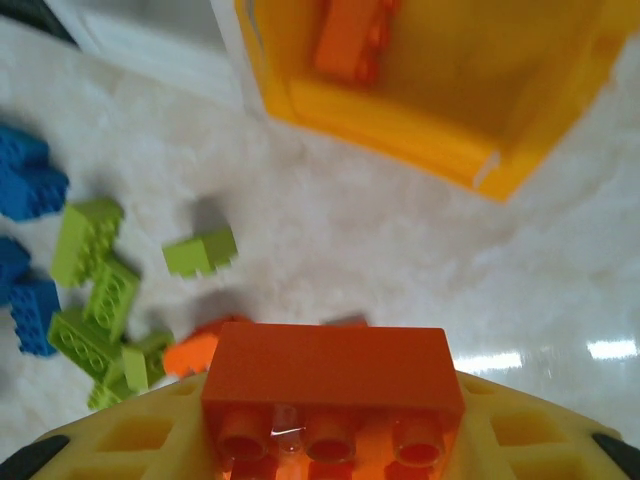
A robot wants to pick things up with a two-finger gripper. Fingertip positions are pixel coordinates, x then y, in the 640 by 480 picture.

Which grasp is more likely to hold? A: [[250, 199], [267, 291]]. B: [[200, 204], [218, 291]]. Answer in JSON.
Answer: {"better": "B", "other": "misses"}

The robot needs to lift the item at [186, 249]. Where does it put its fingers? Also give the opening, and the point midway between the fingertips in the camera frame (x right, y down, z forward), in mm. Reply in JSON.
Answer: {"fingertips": [[199, 215], [219, 282]], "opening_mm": 46, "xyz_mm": [-72, 4, 258]}

